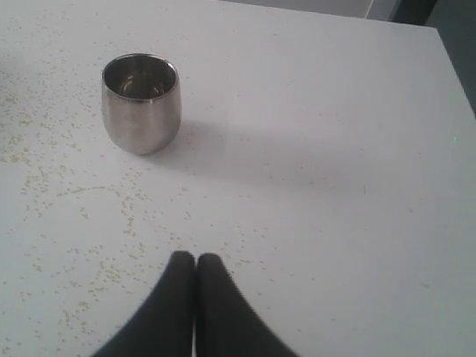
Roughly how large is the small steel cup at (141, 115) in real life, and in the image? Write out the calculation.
Real size: about 9.4 cm
Edges: (141, 54), (141, 154)
Apparent size = 154 - 54 = 100 px
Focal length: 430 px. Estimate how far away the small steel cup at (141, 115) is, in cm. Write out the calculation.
Distance from the camera = focal length * real size / apparent size = 430 * 9.4 / 100 = 40.4 cm
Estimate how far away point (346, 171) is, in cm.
42.5
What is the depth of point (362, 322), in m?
0.327
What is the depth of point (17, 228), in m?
0.362
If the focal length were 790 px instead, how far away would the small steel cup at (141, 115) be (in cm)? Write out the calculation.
Distance from the camera = focal length * real size / apparent size = 790 * 9.4 / 100 = 74.3 cm
